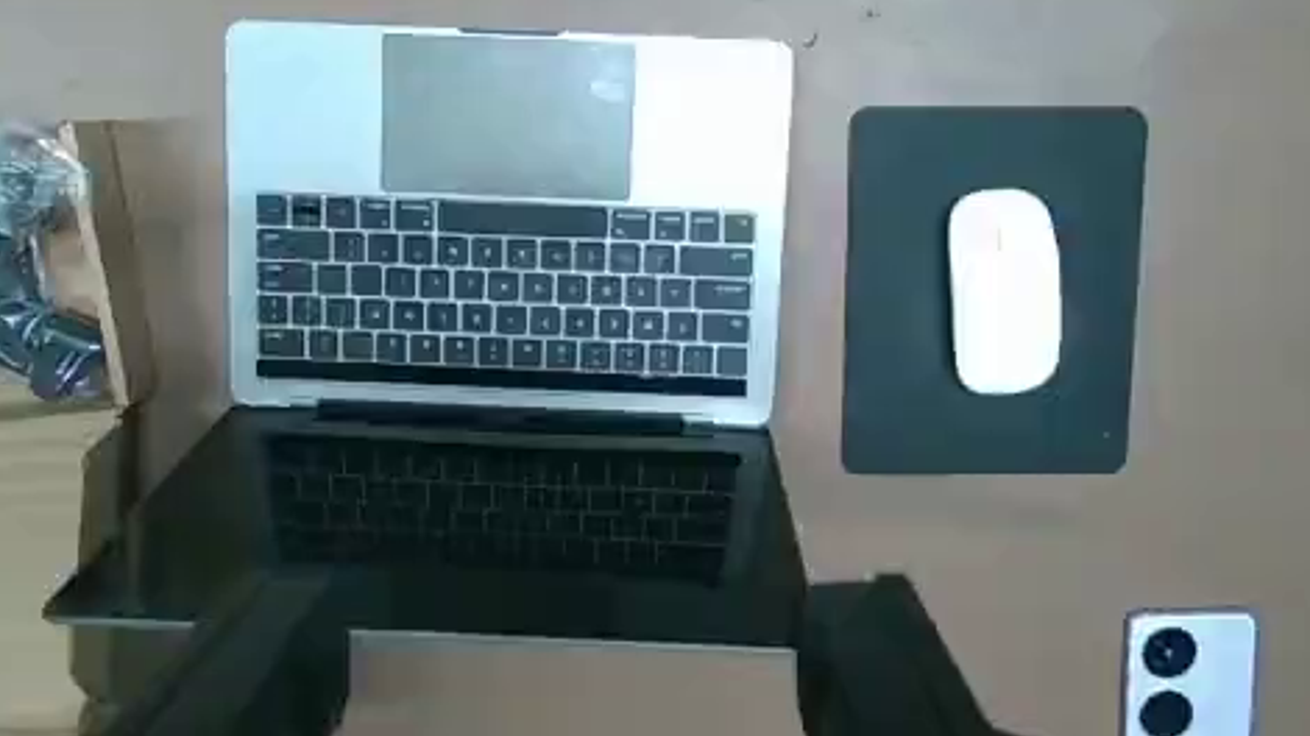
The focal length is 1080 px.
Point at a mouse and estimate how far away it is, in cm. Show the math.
Position in the image: (1004, 291)
Edge pixels: (1004, 190), (1004, 394)
Apparent span = 394 - 190 = 204 px
Real span: about 11.2 cm
Depth = focal length * real span / apparent span = 1080 * 11.2 / 204 = 59.3 cm
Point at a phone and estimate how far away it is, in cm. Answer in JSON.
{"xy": [1188, 698], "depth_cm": 63.3}
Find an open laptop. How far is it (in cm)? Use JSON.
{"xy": [511, 280], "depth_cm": 59.6}
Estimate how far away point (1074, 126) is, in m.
0.59
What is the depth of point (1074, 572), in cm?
62.5
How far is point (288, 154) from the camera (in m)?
0.59
